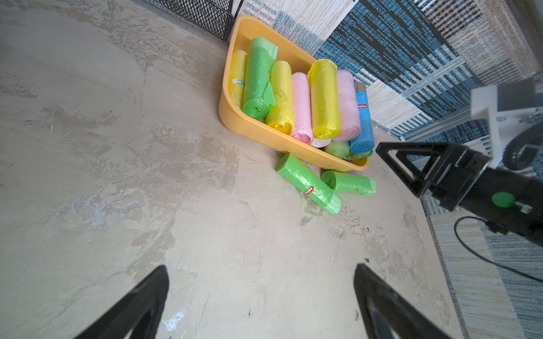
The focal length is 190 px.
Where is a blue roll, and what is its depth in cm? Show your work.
Location: (362, 144)
Opposite edges: (362, 82), (362, 152)
Apparent span = 152 - 82 = 70 px
True span ~ 14.6 cm
Depth = focal length * true span / apparent span = 190 * 14.6 / 70 = 39.6 cm
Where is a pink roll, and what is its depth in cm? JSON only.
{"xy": [302, 132], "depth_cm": 31.1}
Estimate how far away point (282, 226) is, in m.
0.33
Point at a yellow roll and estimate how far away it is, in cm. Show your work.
Location: (323, 71)
Opposite edges: (321, 59), (327, 139)
Apparent span = sqrt((327 - 321)**2 + (139 - 59)**2) = 80 px
True span ~ 14.4 cm
Depth = focal length * true span / apparent span = 190 * 14.4 / 80 = 34.2 cm
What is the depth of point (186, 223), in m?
0.26
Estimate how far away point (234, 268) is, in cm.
27.0
